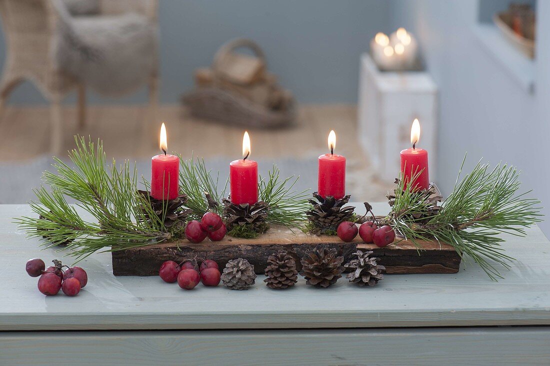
<question>Is the red candle at x=164, y=172 more than 0.074 metres in width?</question>
<answer>no</answer>
<question>Determine whether the pine branch at x=94, y=200 is narrower than 0.1 metres.</question>
<answer>no</answer>
<question>Determine the distance from the pine branch at x=94, y=200 to the wooden board at x=288, y=243. (Unit: meters)</question>
<answer>0.29 metres</answer>
<question>What is the longest dimension of the advent arrangement at x=270, y=219? (Unit: meters)</question>
<answer>0.75 metres</answer>
<question>How long do you think the pine cone at x=170, y=208 is? (Unit: meters)</question>
<answer>0.08 metres</answer>
<question>real length of the wooden board at x=288, y=243? (Unit: meters)</question>
<answer>0.49 metres</answer>
<question>Checking: how far is the advent arrangement at x=270, y=219 from my camera right now? (Unit: meters)</question>
<answer>1.56 metres</answer>
<question>For this image, determine the depth of the pine branch at x=94, y=200. (Unit: meters)</question>
<answer>1.52 metres</answer>
